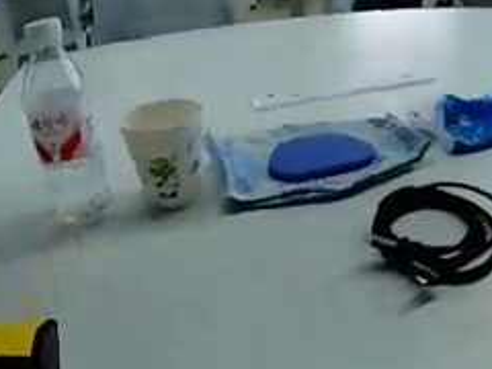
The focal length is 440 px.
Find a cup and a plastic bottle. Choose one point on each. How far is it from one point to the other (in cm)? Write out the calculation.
Cup: pixel (160, 132), depth ≈ 33.4 cm
Plastic bottle: pixel (56, 105), depth ≈ 30.8 cm
Gap across the image ≈ 8.6 cm
Depth gap = 33.4 − 30.8 = 2.6 cm
Total distance = √(gap across the image² + depth gap²) = √(8.6² + 2.6²) = 9.0 cm
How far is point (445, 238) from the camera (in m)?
0.32
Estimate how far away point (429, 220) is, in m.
0.35
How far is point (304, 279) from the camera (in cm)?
29.4
